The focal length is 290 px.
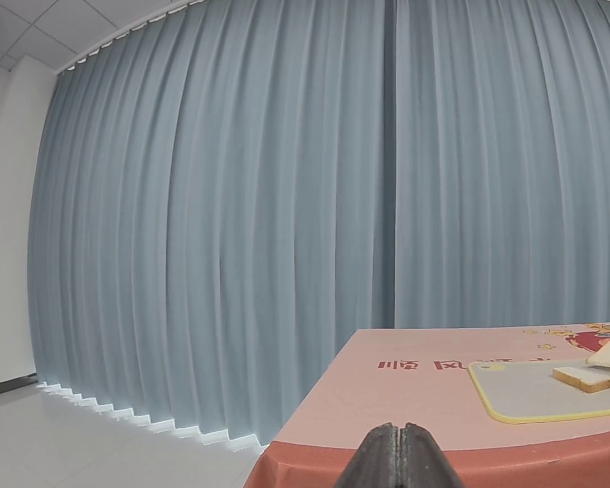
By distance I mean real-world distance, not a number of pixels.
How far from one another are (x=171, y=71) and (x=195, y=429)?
88.42 inches

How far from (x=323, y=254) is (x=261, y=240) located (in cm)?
33.0

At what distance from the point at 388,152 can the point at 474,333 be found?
3.143 ft

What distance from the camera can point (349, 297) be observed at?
1.272 metres

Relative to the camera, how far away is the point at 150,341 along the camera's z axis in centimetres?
163.7

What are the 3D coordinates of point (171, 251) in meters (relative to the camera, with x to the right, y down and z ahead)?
(-0.751, 0.029, 1.630)

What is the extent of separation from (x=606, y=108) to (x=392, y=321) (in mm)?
1622

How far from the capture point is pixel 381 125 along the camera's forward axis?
4.289 ft

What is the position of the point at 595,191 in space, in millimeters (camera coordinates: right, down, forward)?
(1341, -311, 928)

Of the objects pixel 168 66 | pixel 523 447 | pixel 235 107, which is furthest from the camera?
pixel 168 66

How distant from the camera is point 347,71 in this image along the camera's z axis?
1.406m

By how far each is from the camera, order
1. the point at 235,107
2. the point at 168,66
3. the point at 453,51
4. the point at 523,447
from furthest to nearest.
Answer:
1. the point at 168,66
2. the point at 235,107
3. the point at 453,51
4. the point at 523,447

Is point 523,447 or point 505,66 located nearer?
point 523,447

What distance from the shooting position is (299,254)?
1.390m

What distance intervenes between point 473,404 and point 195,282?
1514 millimetres

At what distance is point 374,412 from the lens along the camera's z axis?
0.895 feet

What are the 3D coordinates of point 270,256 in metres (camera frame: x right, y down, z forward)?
(-0.170, 0.060, 1.460)

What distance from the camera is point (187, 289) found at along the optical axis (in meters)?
1.571

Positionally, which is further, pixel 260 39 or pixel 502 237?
pixel 260 39

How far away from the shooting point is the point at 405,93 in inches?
50.35

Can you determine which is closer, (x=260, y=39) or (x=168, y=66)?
(x=260, y=39)

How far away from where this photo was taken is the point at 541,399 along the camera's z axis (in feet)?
0.729

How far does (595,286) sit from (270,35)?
224.3 centimetres
